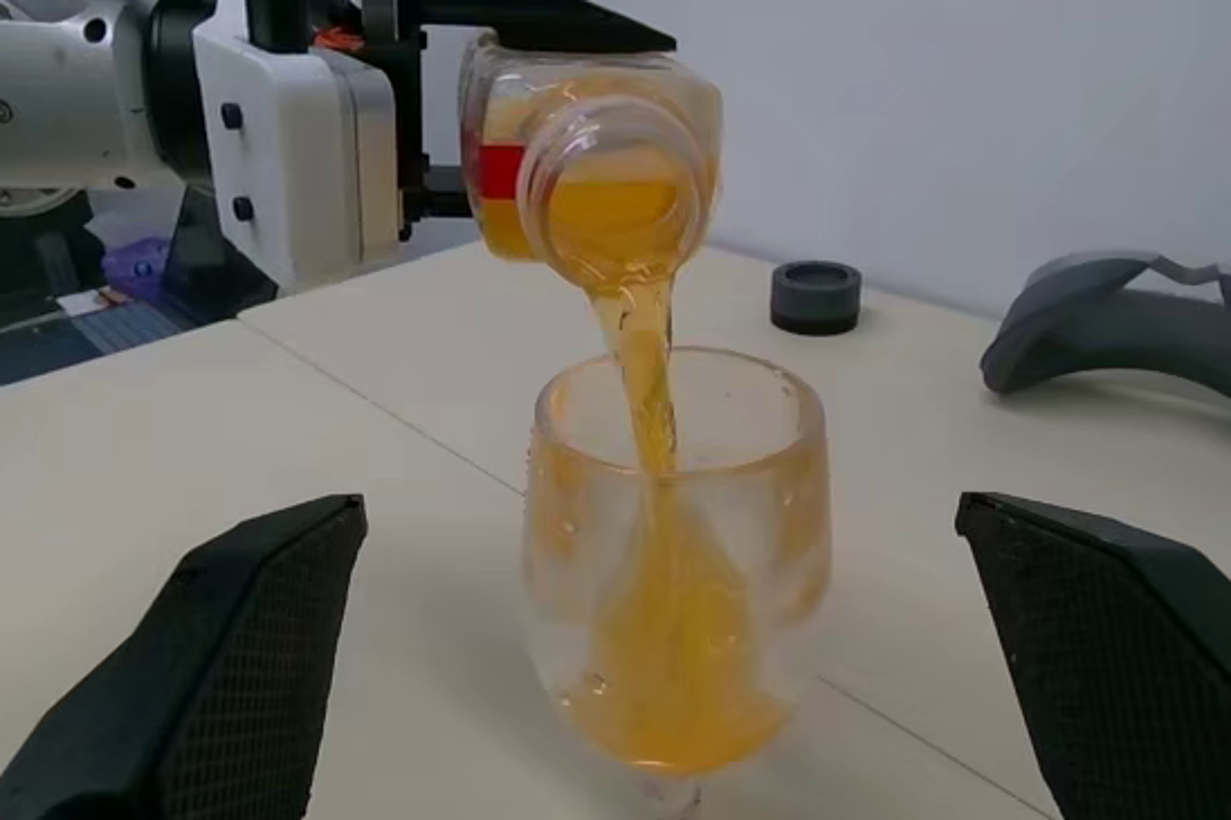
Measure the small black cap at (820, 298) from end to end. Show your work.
Actual size: about 6.3 cm
Edge pixels: (769, 298), (859, 298)
Size in pixels = 859 - 769 = 90 px
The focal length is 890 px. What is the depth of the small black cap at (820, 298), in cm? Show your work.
Depth = focal length * actual size / size in pixels = 890 * 6.3 / 90 = 62.3 cm
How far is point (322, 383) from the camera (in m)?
0.62
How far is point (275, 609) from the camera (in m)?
0.07
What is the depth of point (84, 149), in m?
0.23
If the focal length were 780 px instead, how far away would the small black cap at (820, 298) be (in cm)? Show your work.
Depth = focal length * actual size / size in pixels = 780 * 6.3 / 90 = 54.6 cm
